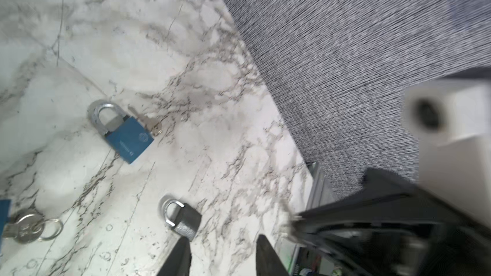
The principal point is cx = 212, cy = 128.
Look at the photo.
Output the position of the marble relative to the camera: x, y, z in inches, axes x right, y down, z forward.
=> (-6.5, -3.7, 7.7)
